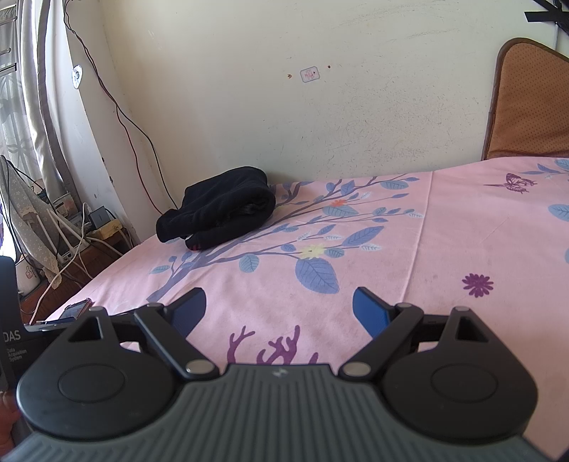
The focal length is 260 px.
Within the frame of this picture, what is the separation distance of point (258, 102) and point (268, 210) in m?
0.262

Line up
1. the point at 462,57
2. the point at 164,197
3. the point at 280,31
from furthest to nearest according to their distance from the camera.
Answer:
the point at 164,197 → the point at 280,31 → the point at 462,57

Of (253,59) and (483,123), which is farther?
(253,59)

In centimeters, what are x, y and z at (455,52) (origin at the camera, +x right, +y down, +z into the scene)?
(23.9, -26.4, 24.6)

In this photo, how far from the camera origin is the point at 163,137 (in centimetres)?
63.6

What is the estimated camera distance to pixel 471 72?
24.9cm

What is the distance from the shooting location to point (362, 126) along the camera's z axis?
0.381m

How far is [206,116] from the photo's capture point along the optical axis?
531 mm

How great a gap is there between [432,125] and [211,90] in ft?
1.423

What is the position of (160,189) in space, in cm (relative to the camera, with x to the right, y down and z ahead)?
(-36.1, -15.1, 72.0)

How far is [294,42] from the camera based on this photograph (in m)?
0.359

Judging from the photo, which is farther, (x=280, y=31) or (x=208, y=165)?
(x=208, y=165)

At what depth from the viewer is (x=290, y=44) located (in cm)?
36.5

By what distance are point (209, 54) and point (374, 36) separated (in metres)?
0.336

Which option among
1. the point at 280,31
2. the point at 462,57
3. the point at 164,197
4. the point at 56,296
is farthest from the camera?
the point at 164,197

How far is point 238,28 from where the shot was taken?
388 millimetres

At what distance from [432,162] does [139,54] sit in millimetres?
752

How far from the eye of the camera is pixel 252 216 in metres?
0.319

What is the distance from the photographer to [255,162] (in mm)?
528

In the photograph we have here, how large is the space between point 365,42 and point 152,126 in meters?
0.593

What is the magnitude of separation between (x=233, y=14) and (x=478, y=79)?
441 mm

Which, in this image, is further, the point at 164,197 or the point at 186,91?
the point at 164,197

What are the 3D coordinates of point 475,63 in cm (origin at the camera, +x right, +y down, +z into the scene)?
(26.5, -24.6, 23.8)
